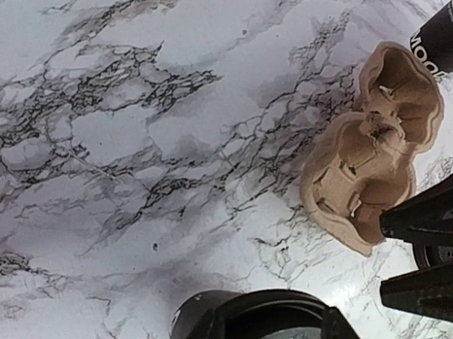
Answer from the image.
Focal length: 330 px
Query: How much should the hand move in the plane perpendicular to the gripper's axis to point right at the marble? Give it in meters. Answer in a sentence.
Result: Move 0.094 m to the left and 0.046 m up.
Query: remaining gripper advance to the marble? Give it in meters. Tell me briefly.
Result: Still 0.189 m.
